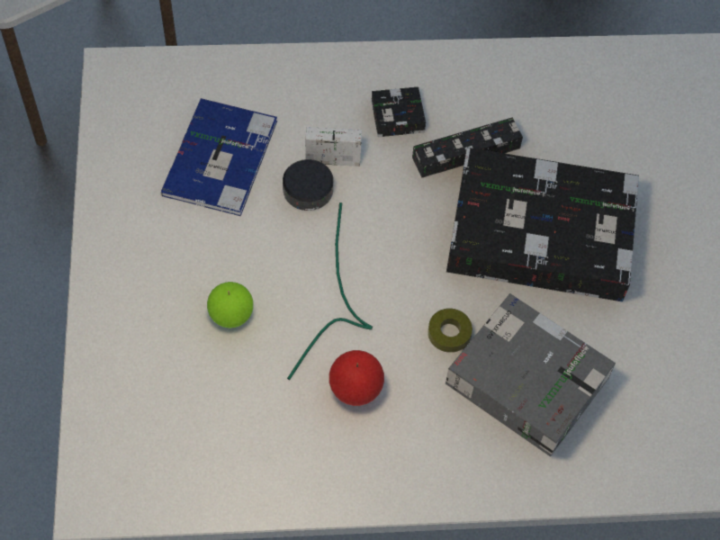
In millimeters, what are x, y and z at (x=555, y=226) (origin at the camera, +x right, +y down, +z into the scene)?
(316, -70, 2094)

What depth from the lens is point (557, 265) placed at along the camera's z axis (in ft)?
6.749

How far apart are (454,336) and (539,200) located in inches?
10.83

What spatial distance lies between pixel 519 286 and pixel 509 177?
0.601 ft

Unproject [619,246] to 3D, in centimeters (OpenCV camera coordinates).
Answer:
(41.6, -3.8, 207.9)

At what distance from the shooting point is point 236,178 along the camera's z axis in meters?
2.175

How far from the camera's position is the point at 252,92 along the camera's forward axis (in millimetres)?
2282

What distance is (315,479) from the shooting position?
192.6 cm

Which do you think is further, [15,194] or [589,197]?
[15,194]

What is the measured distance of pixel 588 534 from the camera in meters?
2.723

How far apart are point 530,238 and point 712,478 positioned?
0.463 m

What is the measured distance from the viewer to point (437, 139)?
219.8cm

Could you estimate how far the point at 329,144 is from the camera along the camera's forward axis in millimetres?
2158

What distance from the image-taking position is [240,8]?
3.413 metres

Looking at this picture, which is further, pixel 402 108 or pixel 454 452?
pixel 402 108

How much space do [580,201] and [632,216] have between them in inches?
3.38

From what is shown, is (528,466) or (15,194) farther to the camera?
(15,194)
